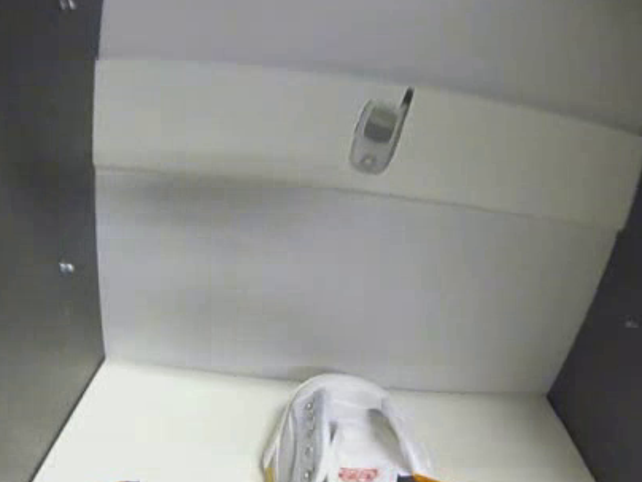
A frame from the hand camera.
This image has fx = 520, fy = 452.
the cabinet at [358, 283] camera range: 328mm
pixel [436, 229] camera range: 314mm
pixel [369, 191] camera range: 304mm
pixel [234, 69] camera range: 276mm
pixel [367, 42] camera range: 273mm
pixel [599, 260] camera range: 323mm
